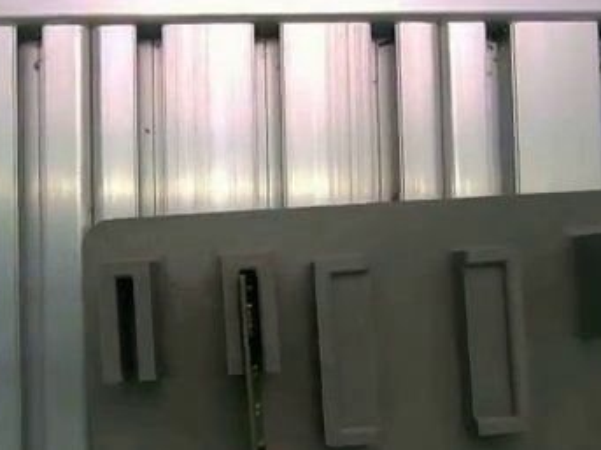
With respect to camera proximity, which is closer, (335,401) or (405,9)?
(335,401)

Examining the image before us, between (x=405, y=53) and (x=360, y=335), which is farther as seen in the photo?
(x=405, y=53)

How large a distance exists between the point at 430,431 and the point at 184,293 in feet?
0.298

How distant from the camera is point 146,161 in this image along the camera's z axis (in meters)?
0.233

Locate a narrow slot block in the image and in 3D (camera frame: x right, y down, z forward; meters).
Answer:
(249, 310), at (-0.015, 0.025, 0.202)

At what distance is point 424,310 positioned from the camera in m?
0.227

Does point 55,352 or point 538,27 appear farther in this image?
point 538,27

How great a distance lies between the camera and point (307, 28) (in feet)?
0.787

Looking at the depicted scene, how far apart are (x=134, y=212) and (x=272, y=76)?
66 millimetres

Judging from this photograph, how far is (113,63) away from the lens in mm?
233

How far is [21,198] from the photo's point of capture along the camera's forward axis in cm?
22.7

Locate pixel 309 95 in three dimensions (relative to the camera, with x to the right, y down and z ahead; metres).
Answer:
(0.003, -0.044, 0.238)

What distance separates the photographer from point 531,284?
233 millimetres

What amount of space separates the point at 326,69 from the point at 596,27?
0.314ft

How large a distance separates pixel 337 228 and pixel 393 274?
2.3 centimetres

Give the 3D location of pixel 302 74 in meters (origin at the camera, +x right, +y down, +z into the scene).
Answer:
(0.000, -0.051, 0.239)

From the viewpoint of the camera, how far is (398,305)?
226 mm

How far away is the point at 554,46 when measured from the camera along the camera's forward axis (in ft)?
0.816
